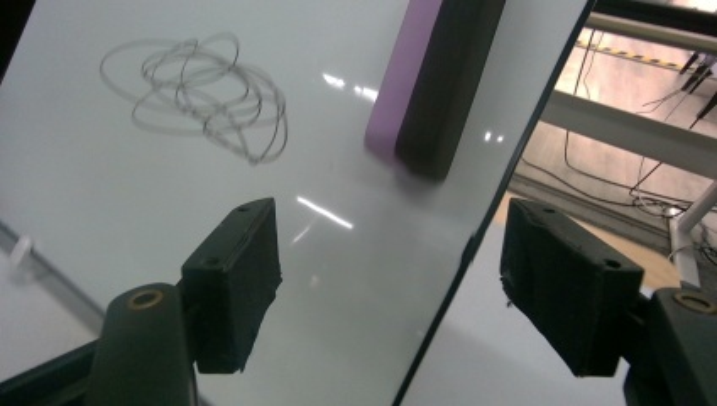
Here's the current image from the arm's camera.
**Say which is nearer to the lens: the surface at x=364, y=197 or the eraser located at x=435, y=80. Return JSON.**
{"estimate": "eraser located at x=435, y=80"}

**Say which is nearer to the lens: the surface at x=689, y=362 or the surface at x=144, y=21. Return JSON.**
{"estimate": "surface at x=689, y=362"}

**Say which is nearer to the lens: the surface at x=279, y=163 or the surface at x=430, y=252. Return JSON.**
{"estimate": "surface at x=430, y=252"}

